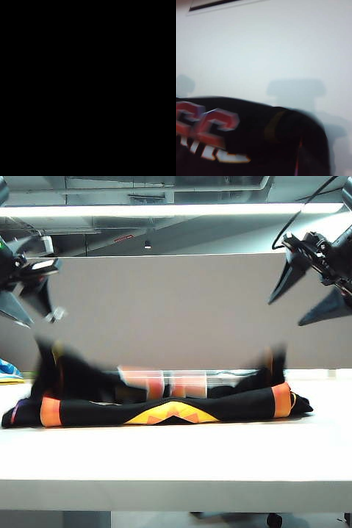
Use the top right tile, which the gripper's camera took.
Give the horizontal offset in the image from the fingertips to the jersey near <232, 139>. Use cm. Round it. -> 4 to the left
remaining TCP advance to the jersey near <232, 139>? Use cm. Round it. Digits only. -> 11
